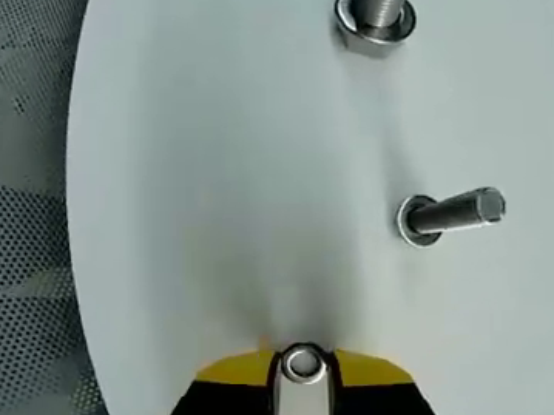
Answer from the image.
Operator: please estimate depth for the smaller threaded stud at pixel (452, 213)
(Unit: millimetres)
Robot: 83
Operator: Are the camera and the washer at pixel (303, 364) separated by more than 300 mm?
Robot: No.
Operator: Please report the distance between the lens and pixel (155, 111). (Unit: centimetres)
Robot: 14.3
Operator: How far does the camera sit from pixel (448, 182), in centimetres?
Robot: 12.8
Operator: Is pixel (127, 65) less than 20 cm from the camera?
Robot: Yes.
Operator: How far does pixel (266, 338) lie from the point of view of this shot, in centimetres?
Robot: 12.7
